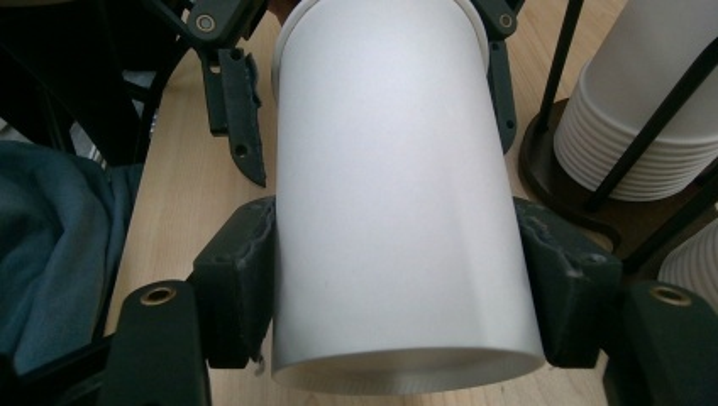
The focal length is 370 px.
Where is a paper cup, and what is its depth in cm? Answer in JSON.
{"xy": [405, 317], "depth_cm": 5.9}
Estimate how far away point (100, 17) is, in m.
0.314
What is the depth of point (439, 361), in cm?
7.3
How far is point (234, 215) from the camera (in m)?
0.084
